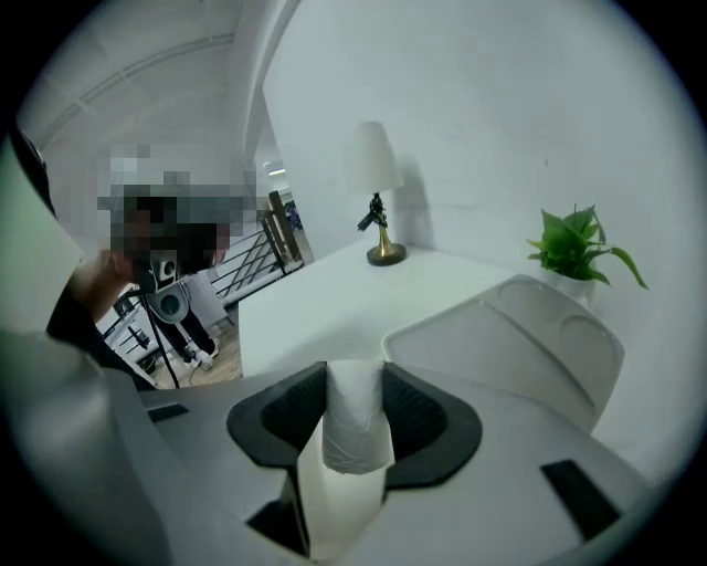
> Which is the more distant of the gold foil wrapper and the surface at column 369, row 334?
gold foil wrapper not found
